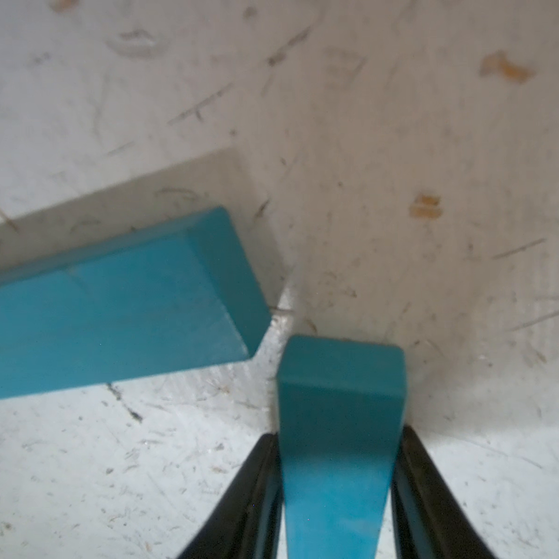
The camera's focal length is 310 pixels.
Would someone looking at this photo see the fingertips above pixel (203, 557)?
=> yes
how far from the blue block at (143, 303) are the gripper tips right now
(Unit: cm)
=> 6.7cm
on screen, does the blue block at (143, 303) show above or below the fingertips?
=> above
